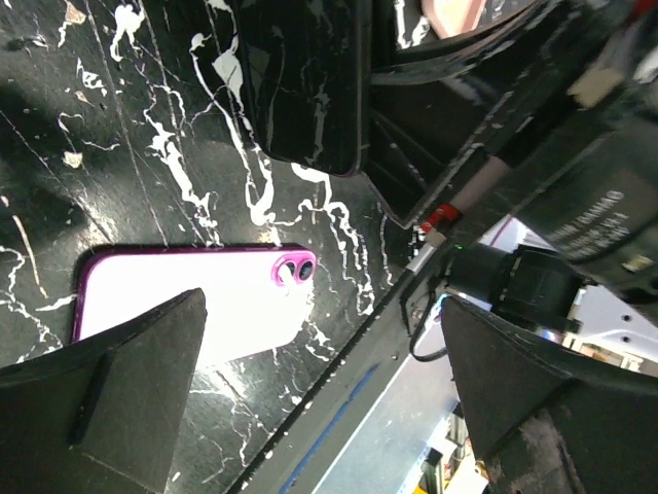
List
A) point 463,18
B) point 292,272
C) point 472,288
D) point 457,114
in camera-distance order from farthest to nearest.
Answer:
point 472,288, point 463,18, point 292,272, point 457,114

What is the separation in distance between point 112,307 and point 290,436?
0.23 m

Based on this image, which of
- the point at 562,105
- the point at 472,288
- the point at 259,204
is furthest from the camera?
the point at 472,288

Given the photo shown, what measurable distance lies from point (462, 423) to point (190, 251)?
2.630 feet

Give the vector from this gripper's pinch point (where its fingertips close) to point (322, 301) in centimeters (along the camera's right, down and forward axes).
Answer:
(-0.5, 2.0, 16.5)

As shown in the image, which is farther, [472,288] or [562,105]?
[472,288]

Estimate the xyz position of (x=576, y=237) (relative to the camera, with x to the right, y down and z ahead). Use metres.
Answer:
(0.083, -0.005, 0.134)

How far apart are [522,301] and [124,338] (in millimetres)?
383

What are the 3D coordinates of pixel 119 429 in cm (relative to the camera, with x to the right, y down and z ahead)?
(-4.6, 3.9, 8.7)

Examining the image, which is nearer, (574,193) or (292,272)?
(574,193)

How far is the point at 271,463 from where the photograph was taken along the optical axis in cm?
33.4

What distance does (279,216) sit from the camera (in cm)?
24.6

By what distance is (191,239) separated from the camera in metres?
0.20

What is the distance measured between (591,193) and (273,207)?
0.16 meters

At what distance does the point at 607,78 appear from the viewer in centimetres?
9.2

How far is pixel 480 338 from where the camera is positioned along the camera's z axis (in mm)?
113

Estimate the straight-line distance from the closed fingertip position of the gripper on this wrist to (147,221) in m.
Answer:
0.09

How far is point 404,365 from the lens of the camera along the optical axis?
49.6 centimetres

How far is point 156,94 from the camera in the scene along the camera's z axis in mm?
166

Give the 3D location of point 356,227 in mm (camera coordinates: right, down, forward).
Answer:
(20, -18, 316)

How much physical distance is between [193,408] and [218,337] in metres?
0.05

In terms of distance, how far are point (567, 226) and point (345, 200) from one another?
0.577 feet

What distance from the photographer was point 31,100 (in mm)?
135

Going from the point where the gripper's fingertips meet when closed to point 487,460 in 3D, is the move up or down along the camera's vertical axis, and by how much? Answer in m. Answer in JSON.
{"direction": "down", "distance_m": 0.038}

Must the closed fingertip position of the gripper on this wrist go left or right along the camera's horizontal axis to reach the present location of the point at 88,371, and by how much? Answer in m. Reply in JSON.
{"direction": "left", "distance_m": 0.044}

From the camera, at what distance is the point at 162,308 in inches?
4.75

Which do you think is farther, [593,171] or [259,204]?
[259,204]
